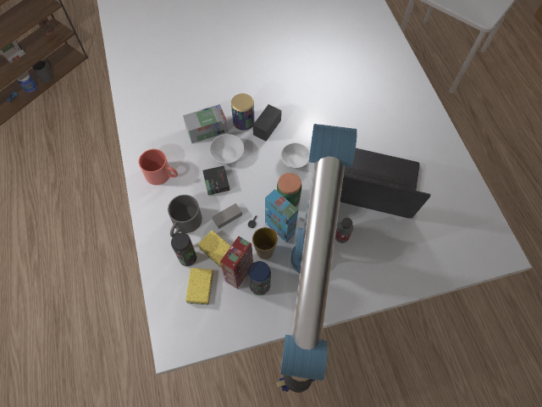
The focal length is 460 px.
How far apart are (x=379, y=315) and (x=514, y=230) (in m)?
0.789

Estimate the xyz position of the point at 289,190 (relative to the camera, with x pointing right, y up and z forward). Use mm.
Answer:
(53, 38, 1351)

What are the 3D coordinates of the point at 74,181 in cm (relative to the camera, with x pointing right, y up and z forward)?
(-96.9, 10.6, 228.4)

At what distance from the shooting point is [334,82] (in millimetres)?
1672

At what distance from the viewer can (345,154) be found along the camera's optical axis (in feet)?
2.931

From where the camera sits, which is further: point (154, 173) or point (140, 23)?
point (140, 23)

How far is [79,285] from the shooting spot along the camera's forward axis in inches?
80.77

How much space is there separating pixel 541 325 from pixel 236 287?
1.458 metres

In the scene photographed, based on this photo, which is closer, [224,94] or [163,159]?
[163,159]

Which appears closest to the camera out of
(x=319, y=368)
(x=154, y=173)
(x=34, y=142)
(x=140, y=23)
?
(x=319, y=368)

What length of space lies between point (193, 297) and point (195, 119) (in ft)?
1.877

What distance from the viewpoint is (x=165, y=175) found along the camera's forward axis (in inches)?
57.37

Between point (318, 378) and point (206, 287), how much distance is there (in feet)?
1.613

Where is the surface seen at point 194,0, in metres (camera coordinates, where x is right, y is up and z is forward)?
(-0.306, 0.810, 1.853)

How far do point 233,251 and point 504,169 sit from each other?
174.0 cm

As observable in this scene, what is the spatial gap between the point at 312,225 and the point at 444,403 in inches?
53.23

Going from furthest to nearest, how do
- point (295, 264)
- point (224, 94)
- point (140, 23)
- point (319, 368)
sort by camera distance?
point (140, 23) → point (224, 94) → point (295, 264) → point (319, 368)

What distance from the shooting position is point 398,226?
55.94 inches

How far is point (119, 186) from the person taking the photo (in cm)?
227.6

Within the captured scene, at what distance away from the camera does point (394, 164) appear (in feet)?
4.944

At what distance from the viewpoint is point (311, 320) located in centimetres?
90.5

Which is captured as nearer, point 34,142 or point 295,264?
point 295,264

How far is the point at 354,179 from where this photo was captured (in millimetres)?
1273
